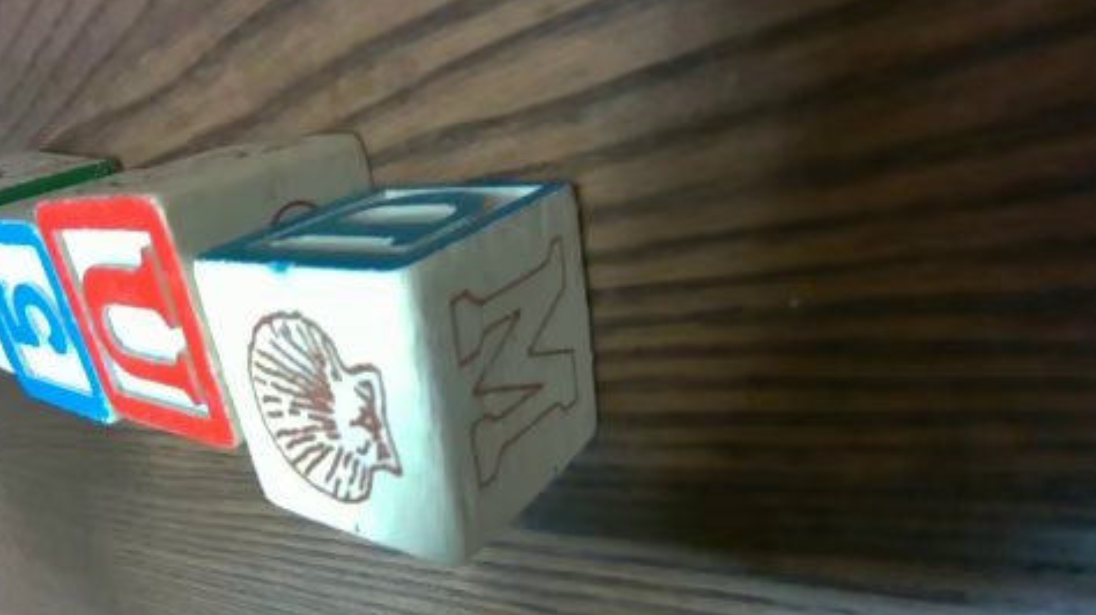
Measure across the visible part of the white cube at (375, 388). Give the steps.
Physical span: about 3.9 cm
Edge pixels: (243, 427), (587, 327)
Apparent span = sqrt((587 - 243)^2 + (427 - 327)^2) = 358 px
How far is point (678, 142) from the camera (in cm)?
7.1
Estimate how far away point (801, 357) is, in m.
0.073
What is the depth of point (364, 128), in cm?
9.4
